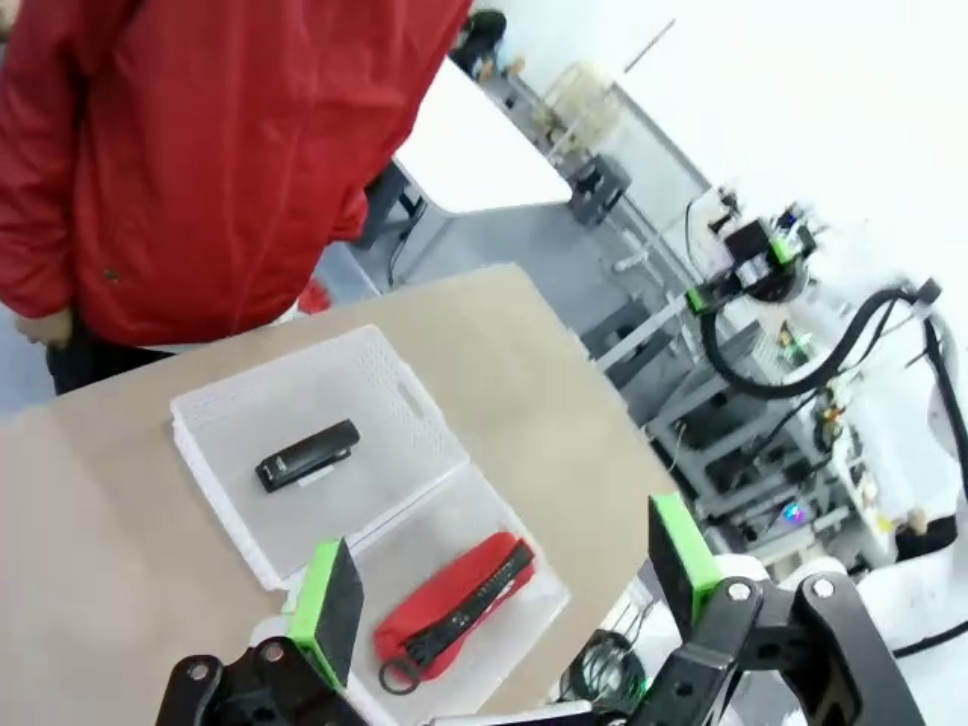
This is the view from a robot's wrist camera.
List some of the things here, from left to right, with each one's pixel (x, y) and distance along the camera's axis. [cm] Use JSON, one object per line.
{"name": "white plastic box", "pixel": [409, 499], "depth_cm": 58.7}
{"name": "red pouch", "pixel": [416, 643], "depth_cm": 48.6}
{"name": "white table", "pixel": [463, 155], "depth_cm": 124.9}
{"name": "gray stool", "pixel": [598, 185], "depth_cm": 344.3}

